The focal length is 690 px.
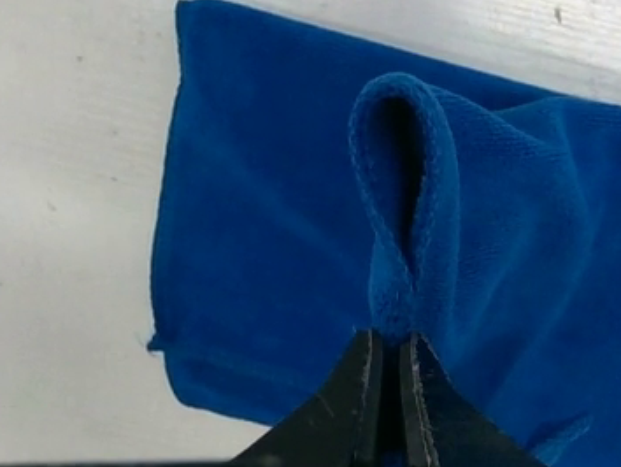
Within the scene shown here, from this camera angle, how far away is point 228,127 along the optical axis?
25.4 cm

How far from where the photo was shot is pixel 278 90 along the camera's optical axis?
0.247 metres

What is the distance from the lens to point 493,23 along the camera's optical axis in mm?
231

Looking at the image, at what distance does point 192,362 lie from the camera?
0.940ft

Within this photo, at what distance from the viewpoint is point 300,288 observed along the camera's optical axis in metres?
0.268

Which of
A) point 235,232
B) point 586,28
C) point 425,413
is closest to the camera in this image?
point 425,413

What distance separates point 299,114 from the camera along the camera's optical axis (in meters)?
0.248

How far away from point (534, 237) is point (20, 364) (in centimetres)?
22.0

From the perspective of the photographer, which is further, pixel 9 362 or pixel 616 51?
pixel 9 362

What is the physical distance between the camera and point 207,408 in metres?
0.294

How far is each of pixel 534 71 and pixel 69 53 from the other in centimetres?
16.5

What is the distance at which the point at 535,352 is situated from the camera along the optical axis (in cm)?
25.0

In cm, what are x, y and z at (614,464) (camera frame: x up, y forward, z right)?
(-9.2, 25.8, 12.1)

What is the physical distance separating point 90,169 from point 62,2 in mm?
59

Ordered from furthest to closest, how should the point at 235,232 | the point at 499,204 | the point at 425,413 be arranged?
the point at 235,232 > the point at 499,204 > the point at 425,413

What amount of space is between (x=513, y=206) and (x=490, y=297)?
0.035 meters

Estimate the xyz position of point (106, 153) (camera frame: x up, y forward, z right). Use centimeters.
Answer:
(3.0, 27.0, -7.5)

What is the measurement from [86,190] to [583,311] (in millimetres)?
193

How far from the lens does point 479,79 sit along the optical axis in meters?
0.235

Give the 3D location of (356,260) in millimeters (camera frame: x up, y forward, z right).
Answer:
(-10, 259, 18)

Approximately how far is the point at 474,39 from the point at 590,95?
1.77 inches

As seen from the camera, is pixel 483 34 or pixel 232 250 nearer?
pixel 483 34
